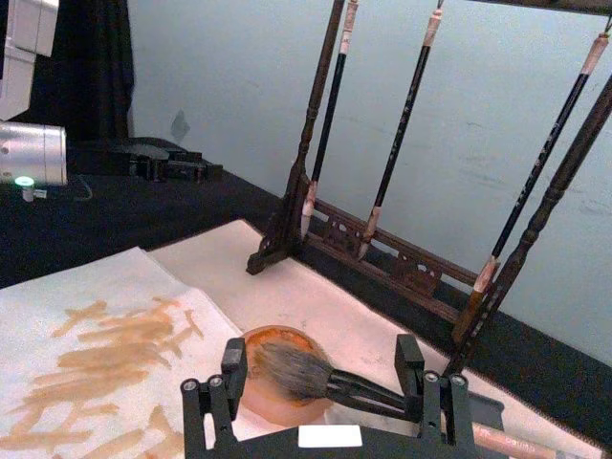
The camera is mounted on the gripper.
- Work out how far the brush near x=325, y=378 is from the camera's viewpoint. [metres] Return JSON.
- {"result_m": 0.304}
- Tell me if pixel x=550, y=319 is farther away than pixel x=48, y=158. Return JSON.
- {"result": true}
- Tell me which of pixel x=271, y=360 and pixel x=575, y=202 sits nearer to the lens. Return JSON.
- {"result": "pixel x=271, y=360"}
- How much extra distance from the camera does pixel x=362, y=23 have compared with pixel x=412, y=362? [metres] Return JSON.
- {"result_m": 0.389}
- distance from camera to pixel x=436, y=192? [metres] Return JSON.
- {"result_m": 0.534}
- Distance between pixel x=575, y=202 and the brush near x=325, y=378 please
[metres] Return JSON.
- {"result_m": 0.359}
